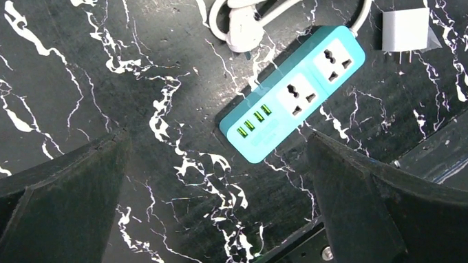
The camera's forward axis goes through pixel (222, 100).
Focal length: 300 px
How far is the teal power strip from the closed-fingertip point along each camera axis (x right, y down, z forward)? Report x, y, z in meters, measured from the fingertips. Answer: [0.091, -0.045, 0.138]
